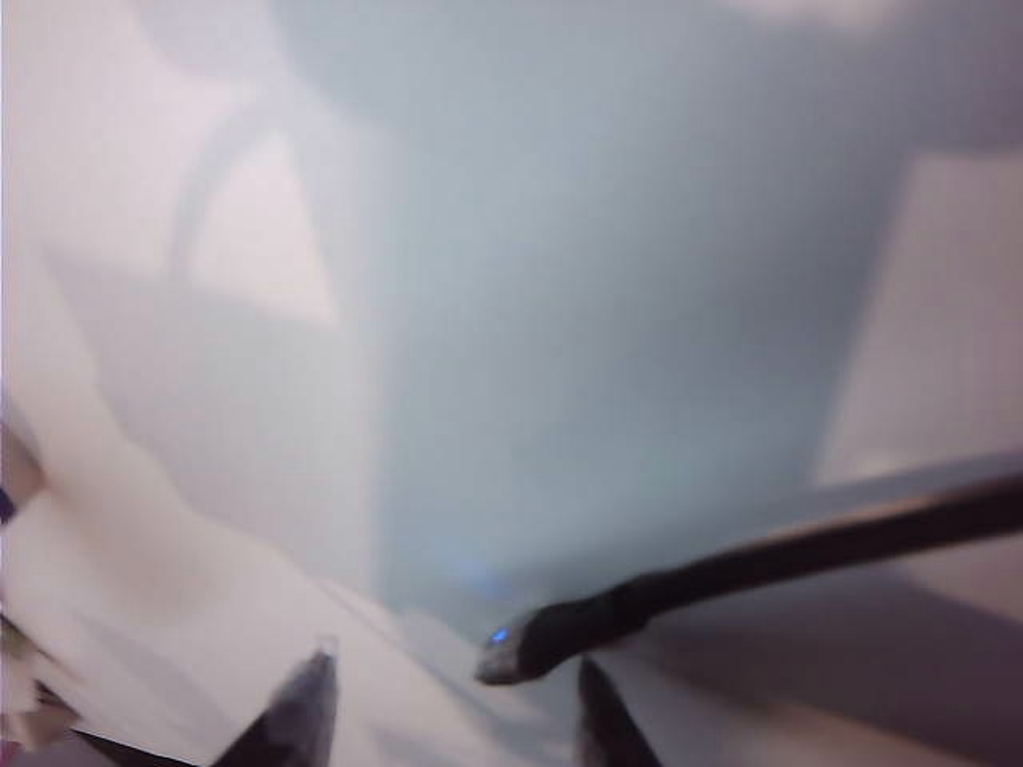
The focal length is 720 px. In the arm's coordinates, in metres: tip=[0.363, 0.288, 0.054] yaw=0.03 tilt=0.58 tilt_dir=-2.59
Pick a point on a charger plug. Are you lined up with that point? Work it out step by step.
Charger plug: at (534, 638)
Spot straight below the gripper: (527, 551)
Error right in the picture ~ 0.006 m
Error up in the picture ~ -0.007 m
Picture right, in the arm's axes = (cos(yaw), sin(yaw)) = (cos(0.03), sin(0.03)) = (1.000, 0.030)
Picture up, in the arm's axes = (-sin(yaw), cos(yaw)) = (-0.030, 1.000)
Move = error right * picture right + error up * picture up = 0.006 * (1.000, 0.030) + (-0.007) * (-0.030, 1.000) = (0.006, -0.007) m
Target = tip + move = (0.363, 0.288) + (0.006, -0.007) = (0.369, 0.281) m
Distance to move = sqrt(0.006**2 + (-0.007)**2) = 0.009 m
Lined up (within 0.02 m)? 0.009 < 0.02, so yes
